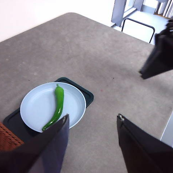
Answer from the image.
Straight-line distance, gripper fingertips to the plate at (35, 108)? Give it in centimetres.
44.1 centimetres
